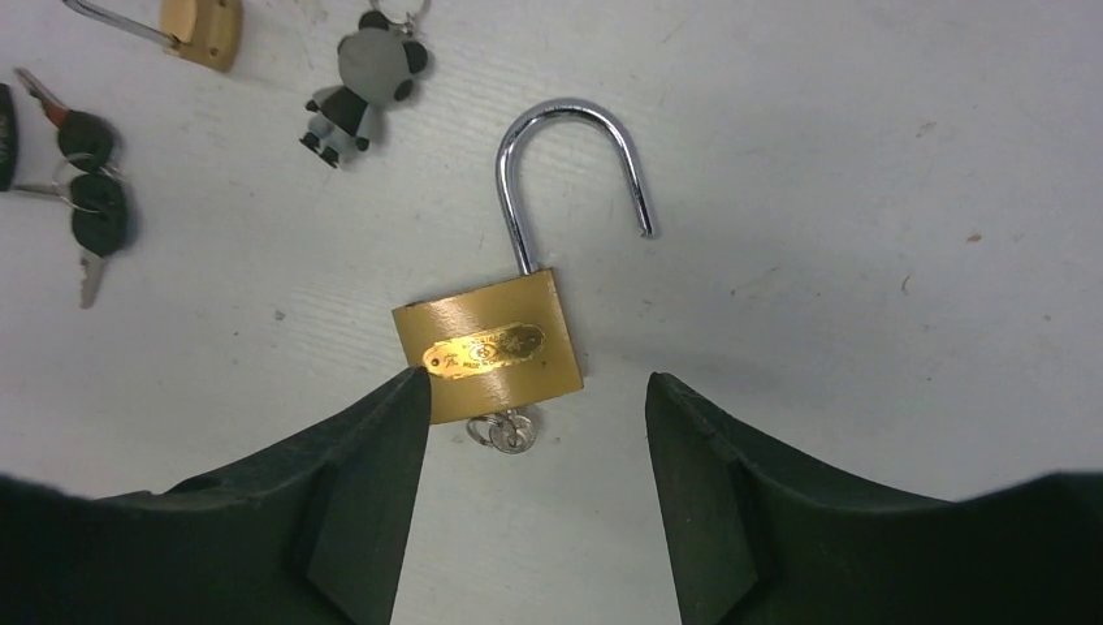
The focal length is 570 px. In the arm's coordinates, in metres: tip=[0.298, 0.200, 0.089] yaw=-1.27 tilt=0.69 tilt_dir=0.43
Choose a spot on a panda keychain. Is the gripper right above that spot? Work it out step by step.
Panda keychain: at (380, 55)
Spot straight below the gripper: (558, 323)
Error right in the picture ≈ -0.067 m
Error up in the picture ≈ 0.100 m
Picture right, in the arm's axes = (cos(yaw), sin(yaw)) = (cos(-1.27), sin(-1.27)) = (0.296, -0.955)
Picture up, in the arm's axes = (-sin(yaw), cos(yaw)) = (0.955, 0.296)
Move = error right · picture right + error up · picture up = -0.067 · (0.296, -0.955) + 0.100 · (0.955, 0.296) = (0.076, 0.094) m
Goal = tip + move = (0.298, 0.200) + (0.076, 0.094) = (0.374, 0.294) m
Length of the move = √(0.076² + 0.094²) = 0.121 m
Lined up (within 0.02 m)? 0.121 ≥ 0.02, so no
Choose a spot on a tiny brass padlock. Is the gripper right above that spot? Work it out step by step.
Tiny brass padlock: at (488, 337)
Spot straight below the gripper: (558, 323)
Error right in the picture ≈ -0.028 m
Error up in the picture ≈ -0.007 m
Picture right, in the arm's axes = (cos(yaw), sin(yaw)) = (cos(-1.27), sin(-1.27)) = (0.296, -0.955)
Picture up, in the arm's axes = (-sin(yaw), cos(yaw)) = (0.955, 0.296)
Move = error right · picture right + error up · picture up = -0.028 · (0.296, -0.955) + (-0.007) · (0.955, 0.296) = (-0.015, 0.025) m
Goal = tip + move = (0.298, 0.200) + (-0.015, 0.025) = (0.283, 0.225) m
Length of the move = √((-0.015)² + 0.025²) = 0.029 m
Lined up (within 0.02 m)? 0.029 ≥ 0.02, so no
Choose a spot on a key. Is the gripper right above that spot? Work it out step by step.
Key: at (86, 133)
Spot straight below the gripper: (558, 323)
Error right in the picture ≈ -0.195 m
Error up in the picture ≈ 0.075 m
Picture right, in the arm's axes = (cos(yaw), sin(yaw)) = (cos(-1.27), sin(-1.27)) = (0.296, -0.955)
Picture up, in the arm's axes = (-sin(yaw), cos(yaw)) = (0.955, 0.296)
Move = error right · picture right + error up · picture up = -0.195 · (0.296, -0.955) + 0.075 · (0.955, 0.296) = (0.014, 0.208) m
Goal = tip + move = (0.298, 0.200) + (0.014, 0.208) = (0.312, 0.408) m
Length of the move = √(0.014² + 0.208²) = 0.208 m
Lined up (within 0.02 m)? 0.208 ≥ 0.02, so no
